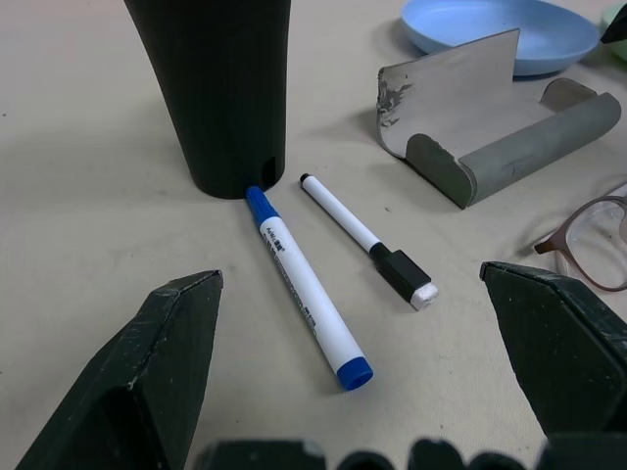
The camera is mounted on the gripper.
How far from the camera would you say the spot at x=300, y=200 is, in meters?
0.215 m
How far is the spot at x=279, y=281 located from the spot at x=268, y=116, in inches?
3.2 in
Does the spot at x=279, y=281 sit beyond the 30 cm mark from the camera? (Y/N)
N
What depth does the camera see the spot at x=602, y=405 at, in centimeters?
6.3 cm
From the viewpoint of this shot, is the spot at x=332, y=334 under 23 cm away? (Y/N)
Y
